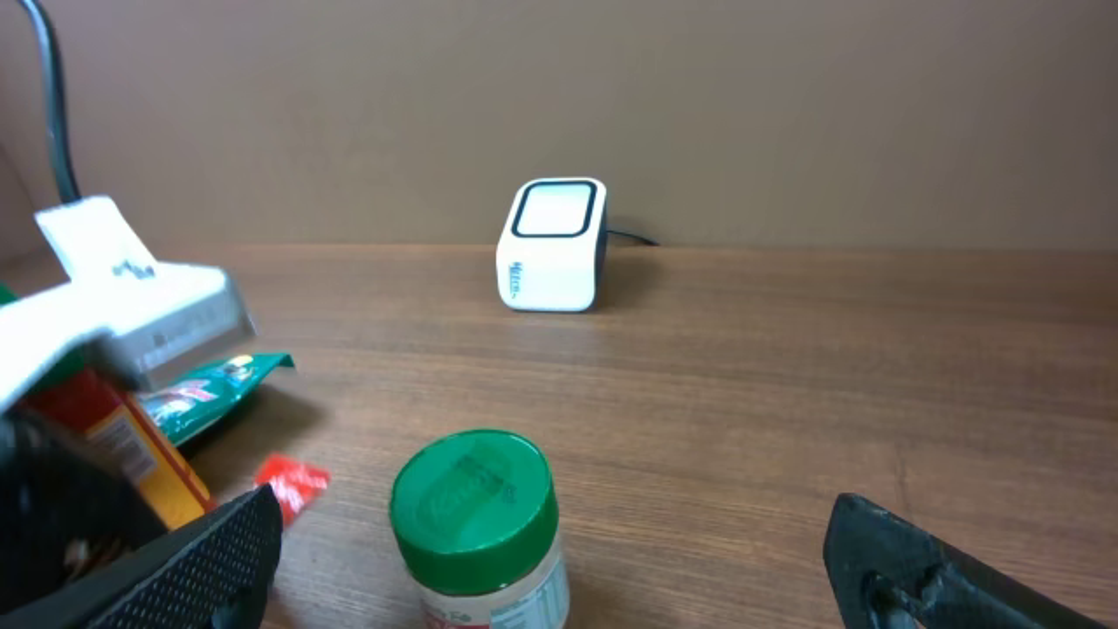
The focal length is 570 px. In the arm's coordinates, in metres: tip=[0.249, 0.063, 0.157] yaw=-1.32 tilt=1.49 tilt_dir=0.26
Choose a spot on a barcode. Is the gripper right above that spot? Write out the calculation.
Barcode: pixel (114, 437)
Where the gripper would land: below the picture
Gap right in the picture ≈ -0.204 m
Gap up in the picture ≈ 0.122 m
Picture right, in the arm's axes = (cos(yaw), sin(yaw)) = (cos(-1.32), sin(-1.32)) = (0.248, -0.969)
Picture up, in the arm's axes = (-sin(yaw), cos(yaw)) = (0.969, 0.248)
Move = gap right × picture right + gap up × picture up = -0.204 × (0.248, -0.969) + 0.122 × (0.969, 0.248) = (0.068, 0.228) m
New position = tip + move = (0.249, 0.063) + (0.068, 0.228) = (0.317, 0.291) m
Length of the move = √(0.068² + 0.228²) = 0.238 m
Lined up (within 0.02 m)? 0.238 ≥ 0.02, so no
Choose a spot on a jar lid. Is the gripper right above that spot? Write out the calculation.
Jar lid: pixel (476, 507)
Where the gripper would land: below the picture
Gap right in the picture ≈ -0.039 m
Gap up in the picture ≈ 0.085 m
Picture right, in the arm's axes = (cos(yaw), sin(yaw)) = (cos(-1.32), sin(-1.32)) = (0.248, -0.969)
Picture up, in the arm's axes = (-sin(yaw), cos(yaw)) = (0.969, 0.248)
Move = gap right × picture right + gap up × picture up = -0.039 × (0.248, -0.969) + 0.085 × (0.969, 0.248) = (0.073, 0.059) m
New position = tip + move = (0.249, 0.063) + (0.073, 0.059) = (0.322, 0.122) m
Length of the move = √(0.073² + 0.059²) = 0.094 m
Lined up (within 0.02 m)? 0.094 ≥ 0.02, so no
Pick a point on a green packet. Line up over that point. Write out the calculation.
Green packet: pixel (184, 407)
Where the gripper would land: below the picture
Gap right in the picture ≈ -0.256 m
Gap up in the picture ≈ 0.221 m
Picture right, in the arm's axes = (cos(yaw), sin(yaw)) = (cos(-1.32), sin(-1.32)) = (0.248, -0.969)
Picture up, in the arm's axes = (-sin(yaw), cos(yaw)) = (0.969, 0.248)
Move = gap right × picture right + gap up × picture up = -0.256 × (0.248, -0.969) + 0.221 × (0.969, 0.248) = (0.151, 0.303) m
New position = tip + move = (0.249, 0.063) + (0.151, 0.303) = (0.400, 0.366) m
Length of the move = √(0.151² + 0.303²) = 0.339 m
Already lined up (within 0.02 m)? 0.339 ≥ 0.02, so no
